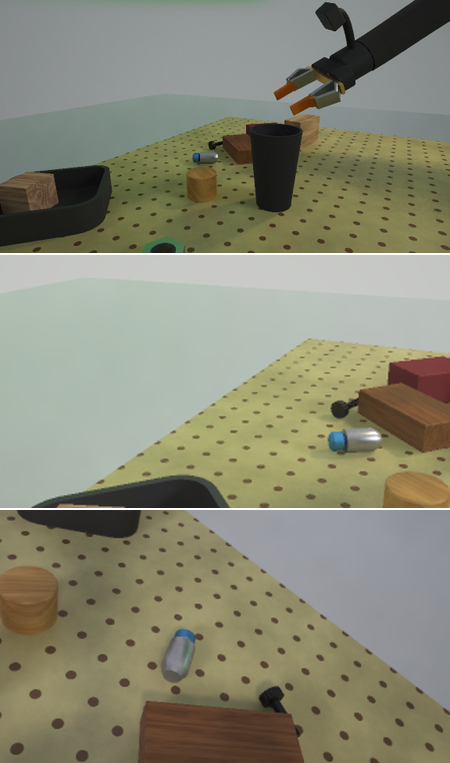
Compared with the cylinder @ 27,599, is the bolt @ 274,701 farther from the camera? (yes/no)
Yes.
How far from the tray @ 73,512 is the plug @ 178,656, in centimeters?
20.2 centimetres.
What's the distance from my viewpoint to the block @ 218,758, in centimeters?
24.4 centimetres.
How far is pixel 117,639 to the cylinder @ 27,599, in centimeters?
7.8 centimetres.
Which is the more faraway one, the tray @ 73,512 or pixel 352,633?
Pixel 352,633.
